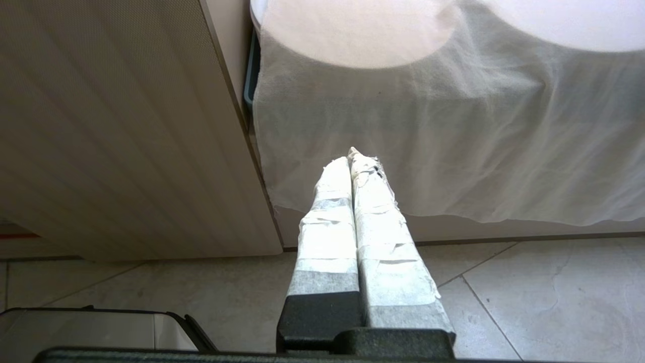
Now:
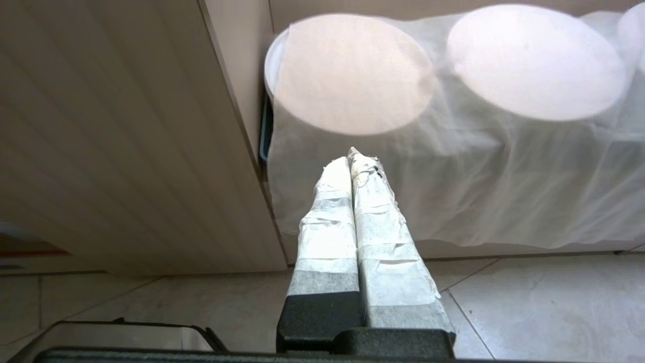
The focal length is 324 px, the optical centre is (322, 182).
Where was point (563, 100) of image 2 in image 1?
[619, 29]
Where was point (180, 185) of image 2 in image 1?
[147, 137]
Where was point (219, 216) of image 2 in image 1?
[199, 182]
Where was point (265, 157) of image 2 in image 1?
[250, 100]
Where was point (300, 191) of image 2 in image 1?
[293, 149]
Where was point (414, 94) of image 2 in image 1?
[432, 27]
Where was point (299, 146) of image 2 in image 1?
[291, 85]
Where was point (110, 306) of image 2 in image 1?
[86, 295]
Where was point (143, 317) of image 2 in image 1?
[122, 307]
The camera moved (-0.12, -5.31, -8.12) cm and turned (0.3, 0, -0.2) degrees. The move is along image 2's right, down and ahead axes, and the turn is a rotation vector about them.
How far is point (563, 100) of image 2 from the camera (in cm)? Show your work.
Match in image 1: (619, 29)
Lens distortion: small
Without the rotation = (619, 29) rotated by (-0.3, 0, 0.2) degrees = (619, 32)
Shift in y = 32 − 100 = -68 px
Pixels from centre = 32 − 182 = -150 px
Depth = (focal length × move down − pixels from centre × move ahead) ÷ shift = (324 × (-5.31) − (-150) × (-8.12)) ÷ (-68) = (-1720.44 − 1218) ÷ (-68) = -2938.44 ÷ (-68) = 43.2 cm
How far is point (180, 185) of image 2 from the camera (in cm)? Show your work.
Match in image 1: (147, 137)
Lens distortion: small
Without the rotation = (147, 137) rotated by (-0.3, 0, 0.2) degrees = (147, 138)
Shift in y = 138 − 185 = -47 px
Pixels from centre = 138 − 182 = -44 px
Depth = (focal length × move down − pixels from centre × move ahead) ÷ shift = (324 × (-5.31) − (-44) × (-8.12)) ÷ (-47) = (-1720.44 − 357.28) ÷ (-47) = -2077.72 ÷ (-47) = 44.2 cm
